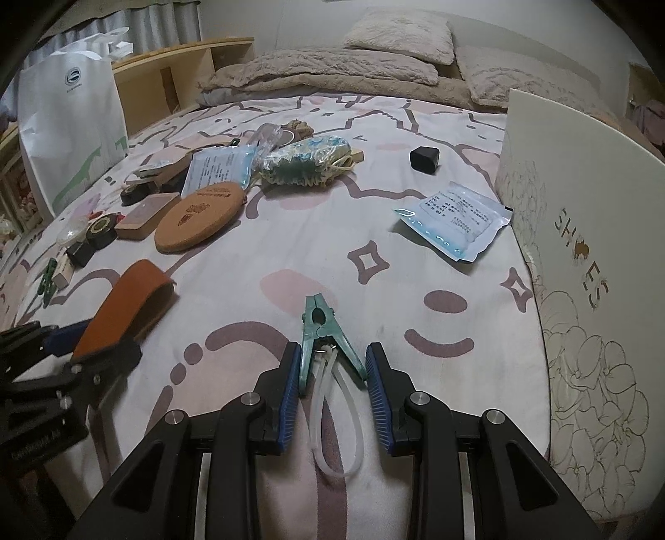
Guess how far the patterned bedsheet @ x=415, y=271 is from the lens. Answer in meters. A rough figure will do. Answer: approx. 0.15 m
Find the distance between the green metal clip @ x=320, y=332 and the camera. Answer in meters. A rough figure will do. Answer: approx. 0.12 m
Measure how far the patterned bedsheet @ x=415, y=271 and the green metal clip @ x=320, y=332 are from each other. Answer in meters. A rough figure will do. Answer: approx. 0.07 m
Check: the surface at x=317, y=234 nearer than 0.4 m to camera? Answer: yes
